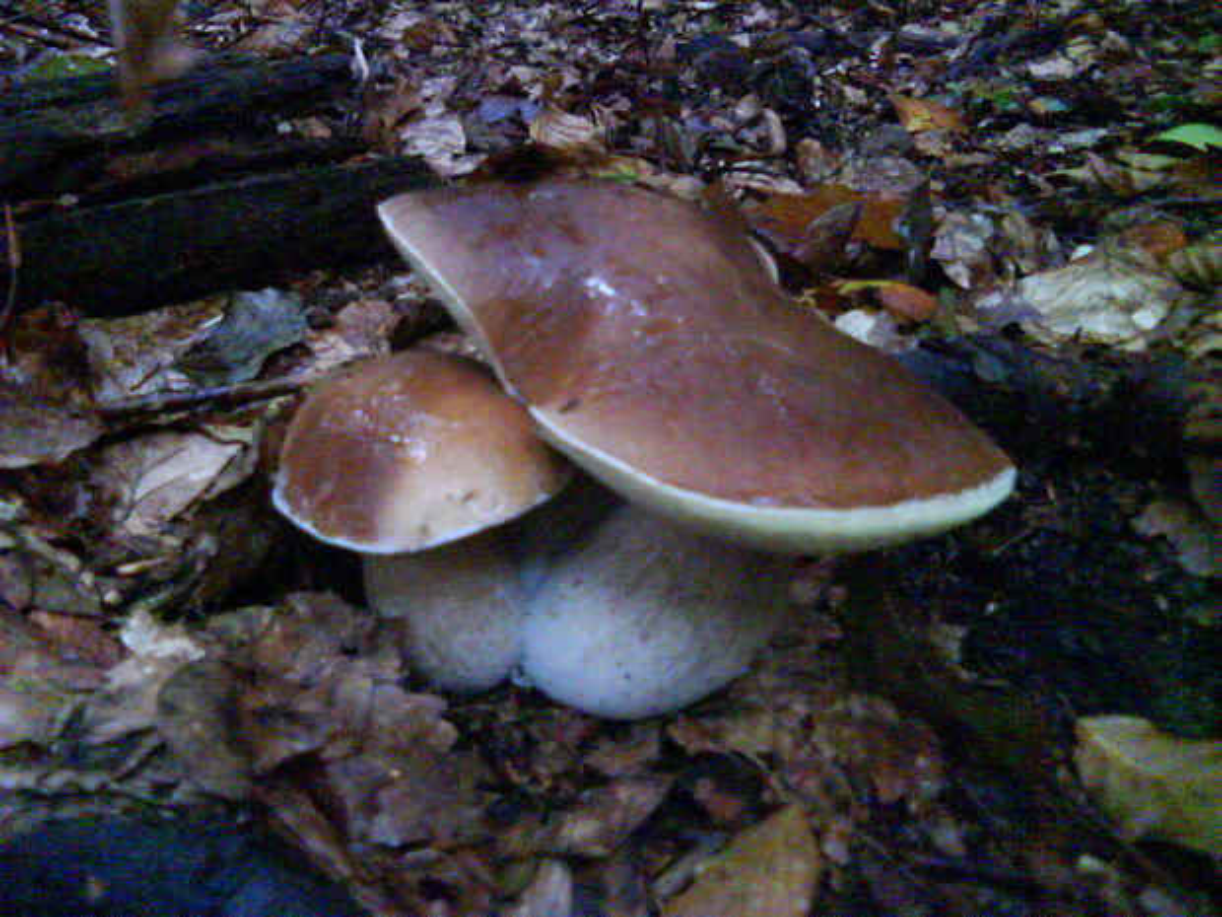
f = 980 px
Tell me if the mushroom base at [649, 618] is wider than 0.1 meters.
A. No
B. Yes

A

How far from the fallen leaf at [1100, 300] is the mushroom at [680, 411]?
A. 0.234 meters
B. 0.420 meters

A

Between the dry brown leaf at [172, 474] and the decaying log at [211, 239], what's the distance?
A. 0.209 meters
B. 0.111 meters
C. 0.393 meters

B

